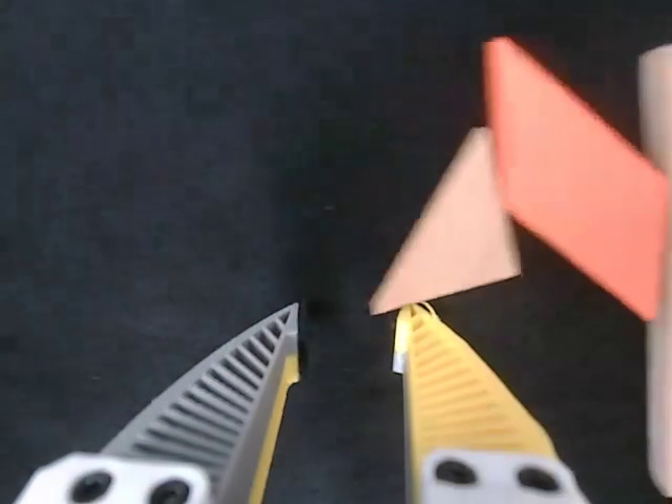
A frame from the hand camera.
Input: Tell me the distance between the camera and the spot at (x=200, y=433). Roughly is fine. Tell me briefly.
Output: Looks like 3 inches.
Input: Tell me the distance between the camera and the orange parallelogram at (x=572, y=190). Roughly is fine. Tell me briefly.
Output: Looks like 4 inches.
Input: Tell me the distance between the camera and the spot at (x=468, y=386). Roughly is fine. Tell me briefly.
Output: Looks like 4 inches.
Input: Tell me the distance between the camera and the spot at (x=381, y=54). Roughly is fine. Tell me briefly.
Output: Looks like 4 inches.
